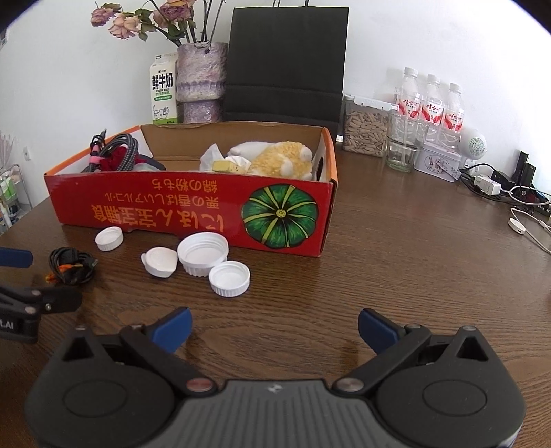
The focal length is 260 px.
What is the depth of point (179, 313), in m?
0.115
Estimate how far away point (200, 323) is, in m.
0.160
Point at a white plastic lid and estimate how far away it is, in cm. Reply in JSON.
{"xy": [230, 277], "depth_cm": 18.2}
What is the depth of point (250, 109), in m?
0.493
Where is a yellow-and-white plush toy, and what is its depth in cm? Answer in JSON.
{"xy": [284, 159], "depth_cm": 25.7}
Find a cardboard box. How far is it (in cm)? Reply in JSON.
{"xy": [267, 213], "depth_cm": 19.5}
